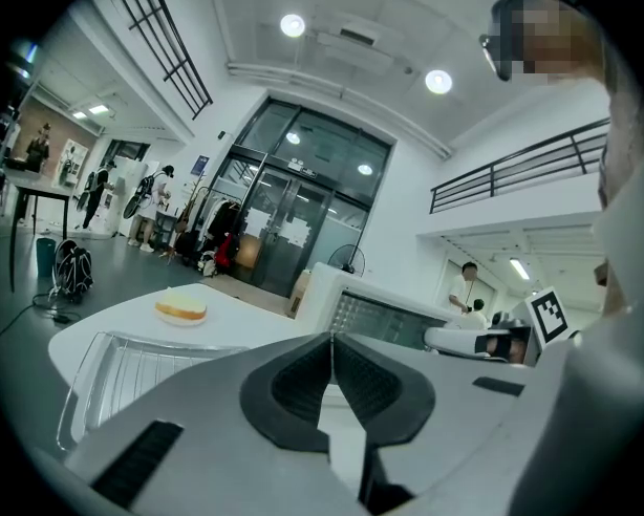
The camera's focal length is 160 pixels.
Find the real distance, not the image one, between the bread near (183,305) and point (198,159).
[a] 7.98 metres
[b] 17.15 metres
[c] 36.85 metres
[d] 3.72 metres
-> d
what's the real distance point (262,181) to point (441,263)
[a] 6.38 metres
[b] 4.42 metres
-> b
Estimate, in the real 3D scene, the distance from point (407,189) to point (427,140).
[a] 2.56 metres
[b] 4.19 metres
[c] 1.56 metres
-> c
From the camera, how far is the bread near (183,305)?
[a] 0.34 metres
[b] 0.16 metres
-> a
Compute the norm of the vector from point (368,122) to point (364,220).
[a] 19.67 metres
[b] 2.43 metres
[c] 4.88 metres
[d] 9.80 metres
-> b
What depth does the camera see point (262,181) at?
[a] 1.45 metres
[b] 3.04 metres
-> b
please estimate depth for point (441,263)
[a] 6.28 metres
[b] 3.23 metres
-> b
